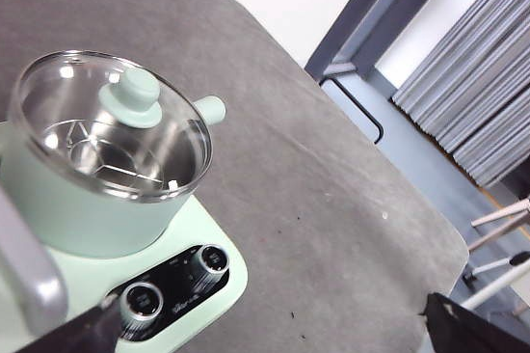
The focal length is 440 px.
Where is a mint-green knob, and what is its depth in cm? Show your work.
Pixel: (130, 99)
Opposite edges: (114, 116), (158, 84)
Size in the image = √((158 - 114)² + (116 - 84)²) = 54 px
True size ≈ 4.1 cm
Distance = focal length × true size / size in the image = 440 × 4.1 / 54 = 33.4 cm
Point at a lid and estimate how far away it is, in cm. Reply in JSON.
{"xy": [103, 119], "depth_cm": 34.8}
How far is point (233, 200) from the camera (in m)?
0.593
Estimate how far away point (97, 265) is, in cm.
36.7
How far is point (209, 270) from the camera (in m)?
0.402
